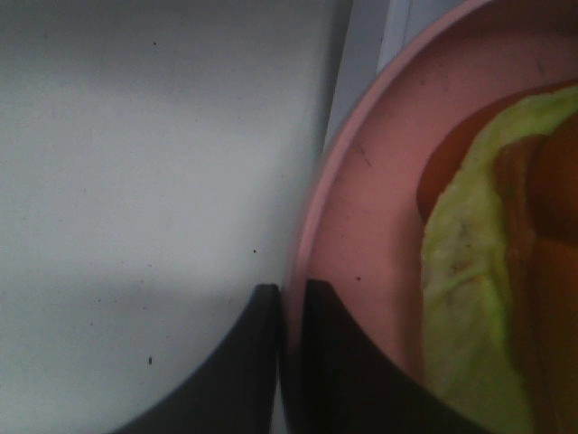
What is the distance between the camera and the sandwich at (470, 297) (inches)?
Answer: 5.6 in
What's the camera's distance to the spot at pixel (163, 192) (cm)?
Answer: 16.5 cm
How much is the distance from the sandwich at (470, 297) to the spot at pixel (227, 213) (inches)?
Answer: 3.6 in
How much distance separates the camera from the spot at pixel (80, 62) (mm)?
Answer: 155 mm
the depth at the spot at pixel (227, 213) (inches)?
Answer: 6.9 in
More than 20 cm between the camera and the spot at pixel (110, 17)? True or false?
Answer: False
